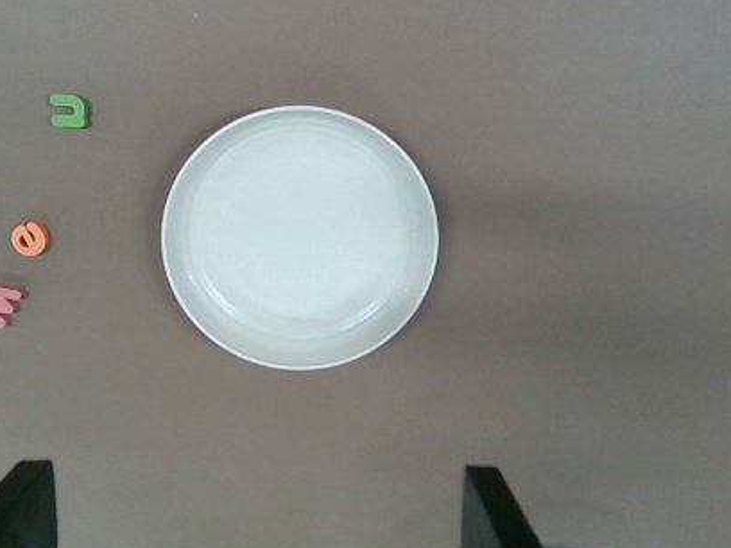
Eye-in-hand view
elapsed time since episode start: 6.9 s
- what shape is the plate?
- The plate is round.
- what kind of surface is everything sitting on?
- a plain grey-brown surface
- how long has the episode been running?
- It has been running for 6.9 s.
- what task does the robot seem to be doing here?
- unclear, maybe moving letters onto the plate
- Can you tell how far the beige plate at 301,239 is from the camera in mm?
- Roughly 514 millimetres.
